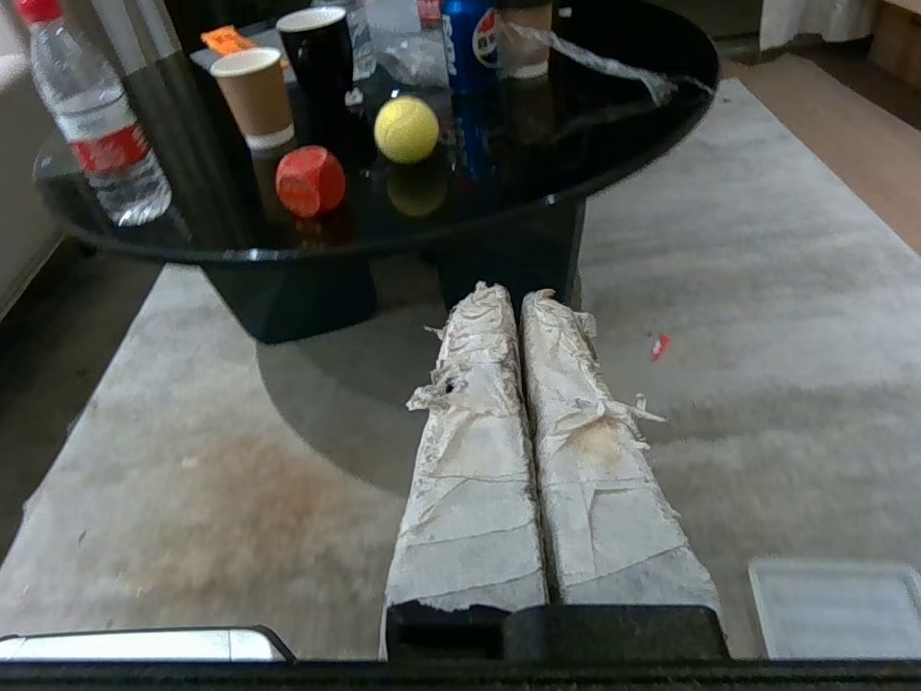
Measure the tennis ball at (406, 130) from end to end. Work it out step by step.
True size ≈ 6.7 cm
Edge pixels: (406, 96), (406, 163)
Size in pixels = 163 - 96 = 67 px
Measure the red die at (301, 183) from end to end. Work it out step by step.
True size ≈ 6.8 cm
Edge pixels: (276, 191), (343, 170)
Size in pixels = sqrt((343 - 276)^2 + (191 - 170)^2) = 70 px
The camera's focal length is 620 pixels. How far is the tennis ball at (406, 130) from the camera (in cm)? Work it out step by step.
Distance = focal length * true size / size in pixels = 620 * 6.7 / 67 = 62.0 cm
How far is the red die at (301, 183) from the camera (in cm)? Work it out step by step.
Distance = focal length * true size / size in pixels = 620 * 6.8 / 70 = 60.2 cm
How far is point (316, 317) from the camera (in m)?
1.117
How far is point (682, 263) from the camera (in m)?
1.177
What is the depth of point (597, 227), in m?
1.297
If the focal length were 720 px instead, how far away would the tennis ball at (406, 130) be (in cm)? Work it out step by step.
Distance = focal length * true size / size in pixels = 720 * 6.7 / 67 = 72.0 cm
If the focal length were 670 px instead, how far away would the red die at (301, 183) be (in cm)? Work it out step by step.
Distance = focal length * true size / size in pixels = 670 * 6.8 / 70 = 65.1 cm
